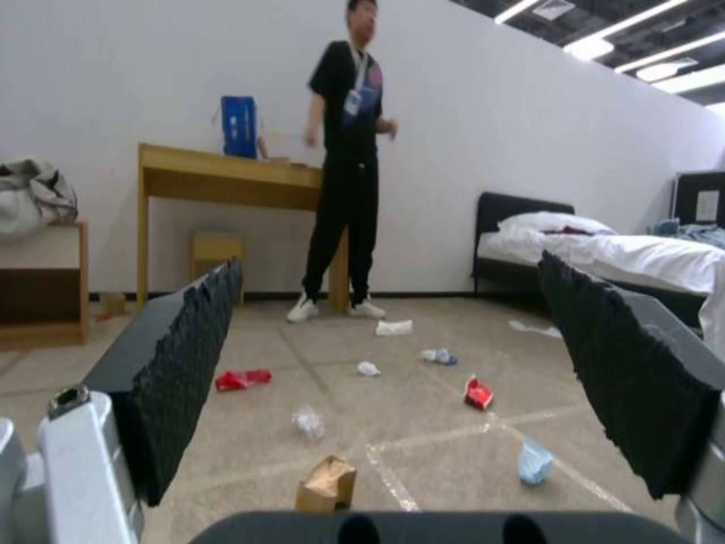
Which is at less depth: pixel <649, 165> or pixel <438, 179>?
A: pixel <438, 179>
B: pixel <649, 165>
Answer:
A
What is the distance between the camera and pixel <100, 194>?
A: 1.33 m
B: 2.43 m
Answer:
B
Say which is nearer to the lens: pixel <239, 63> or pixel <587, 24>.
A: pixel <239, 63>
B: pixel <587, 24>
Answer:
A
